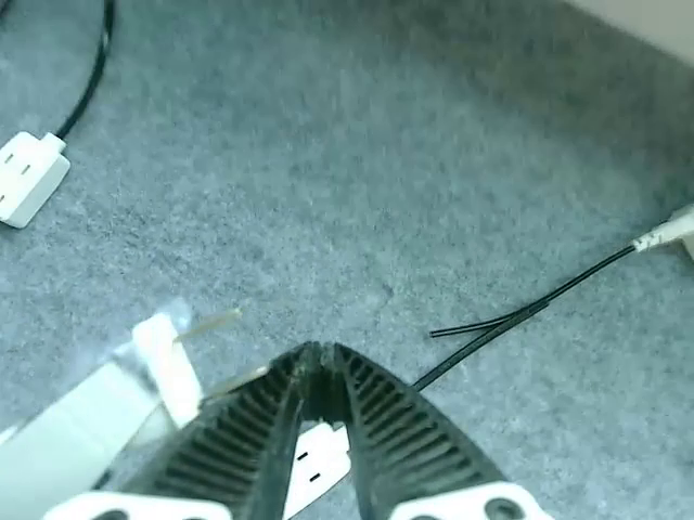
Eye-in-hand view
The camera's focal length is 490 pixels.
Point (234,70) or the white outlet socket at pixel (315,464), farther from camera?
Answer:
Point (234,70).
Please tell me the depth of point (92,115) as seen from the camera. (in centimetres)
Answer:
31.3 centimetres.
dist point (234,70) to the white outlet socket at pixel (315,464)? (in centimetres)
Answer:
24.6 centimetres.
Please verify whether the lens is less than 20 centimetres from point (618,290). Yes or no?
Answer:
No.
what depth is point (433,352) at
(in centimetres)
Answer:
28.3 centimetres.
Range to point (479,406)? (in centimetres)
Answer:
27.6 centimetres.
